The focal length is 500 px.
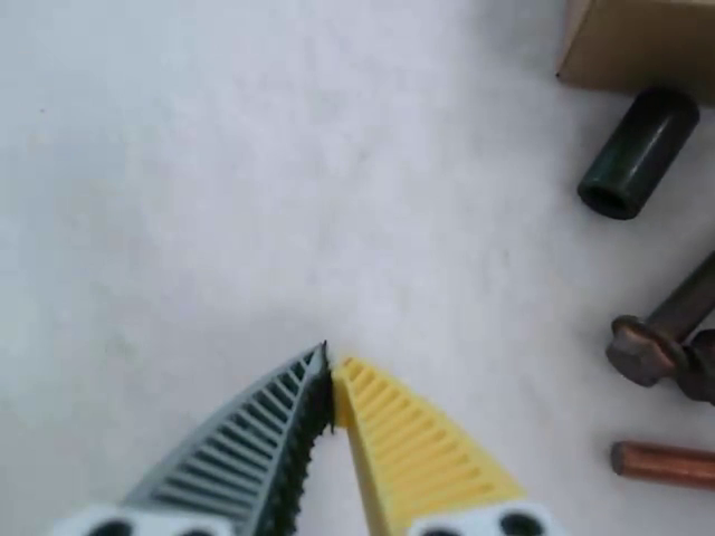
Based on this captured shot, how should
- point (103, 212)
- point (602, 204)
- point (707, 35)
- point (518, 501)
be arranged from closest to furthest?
1. point (518, 501)
2. point (707, 35)
3. point (602, 204)
4. point (103, 212)

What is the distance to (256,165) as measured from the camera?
0.174 metres

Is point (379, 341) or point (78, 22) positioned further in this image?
point (78, 22)

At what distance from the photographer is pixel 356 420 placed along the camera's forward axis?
0.107 m

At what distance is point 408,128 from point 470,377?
0.278 ft

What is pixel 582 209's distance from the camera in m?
0.160

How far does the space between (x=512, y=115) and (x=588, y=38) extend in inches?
1.29

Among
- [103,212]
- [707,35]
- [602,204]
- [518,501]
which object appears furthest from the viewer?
[103,212]

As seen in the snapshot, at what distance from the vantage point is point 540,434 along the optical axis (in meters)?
0.144

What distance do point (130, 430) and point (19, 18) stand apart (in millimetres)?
169

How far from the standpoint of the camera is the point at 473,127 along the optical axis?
0.170 m

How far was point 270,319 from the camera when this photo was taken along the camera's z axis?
16.0 centimetres

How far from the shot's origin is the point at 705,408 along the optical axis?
14.2cm

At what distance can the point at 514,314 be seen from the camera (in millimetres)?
153

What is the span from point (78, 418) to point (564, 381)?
14.8 cm

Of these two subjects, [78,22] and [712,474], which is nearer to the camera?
[712,474]

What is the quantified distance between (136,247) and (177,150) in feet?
0.122

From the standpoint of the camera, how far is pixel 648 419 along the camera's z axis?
5.62 inches

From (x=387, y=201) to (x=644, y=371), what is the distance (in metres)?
0.089

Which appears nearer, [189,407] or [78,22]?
[189,407]

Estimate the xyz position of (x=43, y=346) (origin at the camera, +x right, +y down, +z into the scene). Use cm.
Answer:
(-10.3, 2.5, 16.5)

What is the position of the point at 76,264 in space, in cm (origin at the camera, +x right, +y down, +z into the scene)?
(-9.5, -0.2, 17.1)

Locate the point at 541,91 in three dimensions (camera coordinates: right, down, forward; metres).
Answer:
(0.062, -0.060, 0.171)
